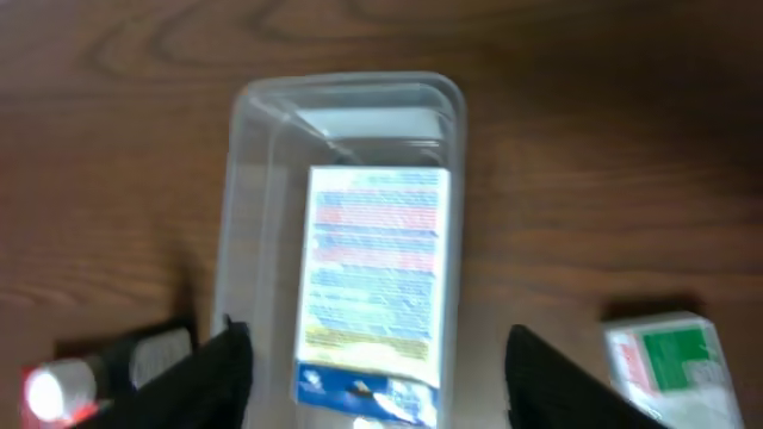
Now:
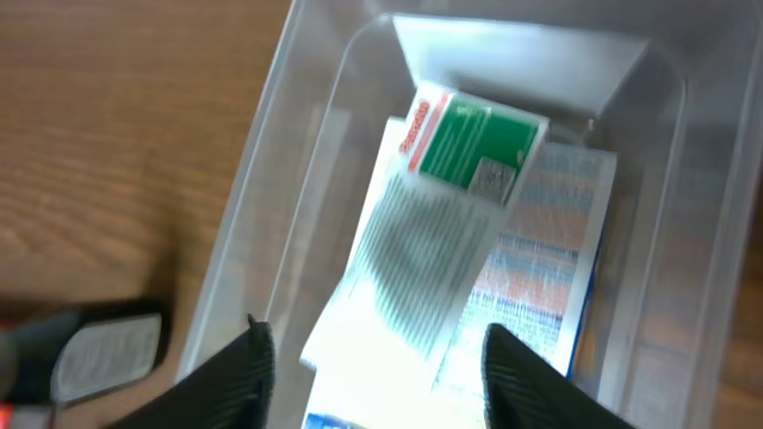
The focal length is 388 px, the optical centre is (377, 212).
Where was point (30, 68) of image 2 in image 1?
[48, 166]
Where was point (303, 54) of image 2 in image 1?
[244, 149]
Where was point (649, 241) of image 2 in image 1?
[491, 213]
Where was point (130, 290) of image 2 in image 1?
[162, 314]
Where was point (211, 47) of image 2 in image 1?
[184, 129]
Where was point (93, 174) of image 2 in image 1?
[115, 238]
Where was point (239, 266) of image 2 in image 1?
[231, 279]
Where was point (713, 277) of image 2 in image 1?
[530, 229]
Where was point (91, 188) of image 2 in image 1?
[116, 249]
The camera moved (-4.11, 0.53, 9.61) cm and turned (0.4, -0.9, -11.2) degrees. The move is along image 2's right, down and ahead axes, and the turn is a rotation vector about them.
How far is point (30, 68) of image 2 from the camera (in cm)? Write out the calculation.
Match in image 1: (48, 166)
Lens distortion: small
Without the rotation = (48, 166) rotated by (-0.4, 0.9, 11.2) degrees = (73, 108)
Disparity in x = 73 − 30 = 43 px
Pixels from centre = 73 − 377 = -304 px
Depth = (focal length × move right − pixels from centre × move ahead) / disparity = (388 × (-4.11) − (-304) × 9.61) / 43 = (-1594.68 − (-2921.44)) / 43 = 1326.76 / 43 = 30.9 cm
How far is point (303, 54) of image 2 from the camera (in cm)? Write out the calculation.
Match in image 1: (244, 149)
Lens distortion: small
Without the rotation = (244, 149) rotated by (-0.4, 0.9, 11.2) degrees = (265, 128)
Disparity in y = 128 − 54 = 74 px
Pixels from centre = 128 − 212 = -84 px
Depth = (focal length × move down − pixels from centre × move ahead) / disparity = (388 × 0.53 − (-84) × 9.61) / 74 = (205.64 − (-807.24)) / 74 = 1012.88 / 74 = 13.7 cm
